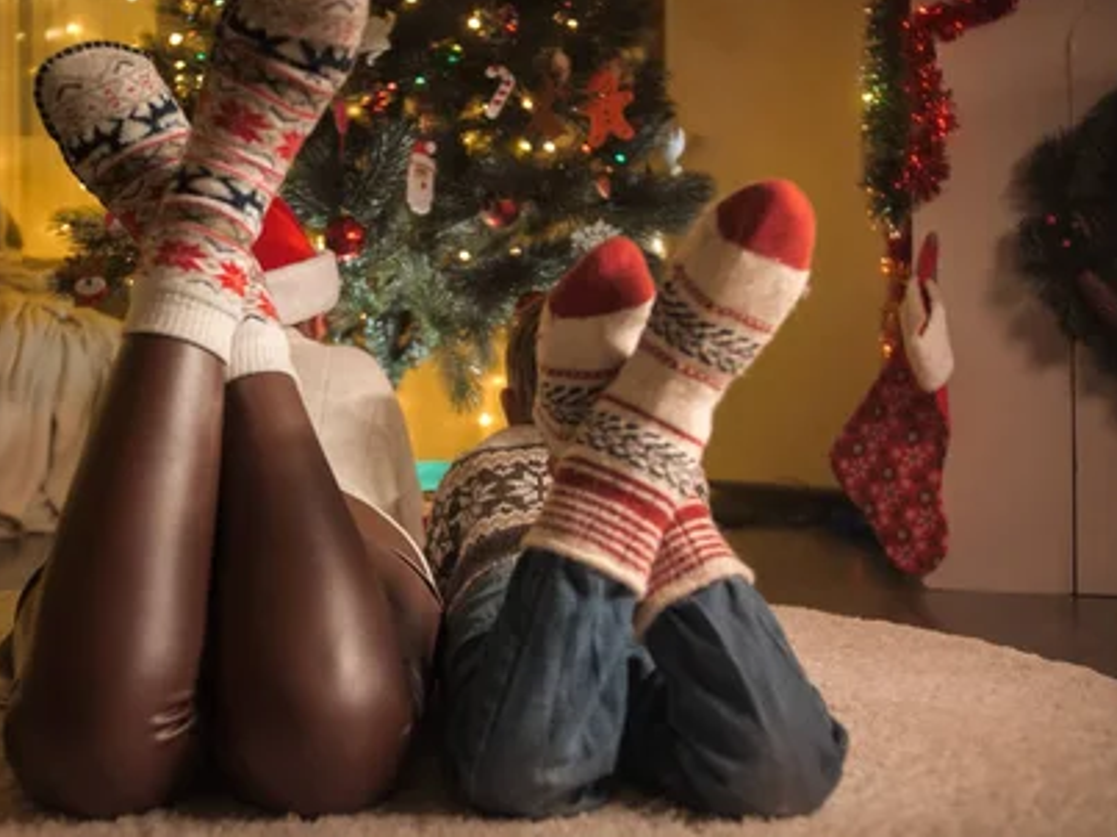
Q: How far is the knitted wool sock at (248, 139) from me, looking through this camera (metres)?
A: about 1.35 m
Q: Can you estimate how long the red christmas stocking is (metres)?
A: about 0.42 m
Q: Work out which of the cream blanket and the red christmas stocking is closer to the camera.
A: the red christmas stocking
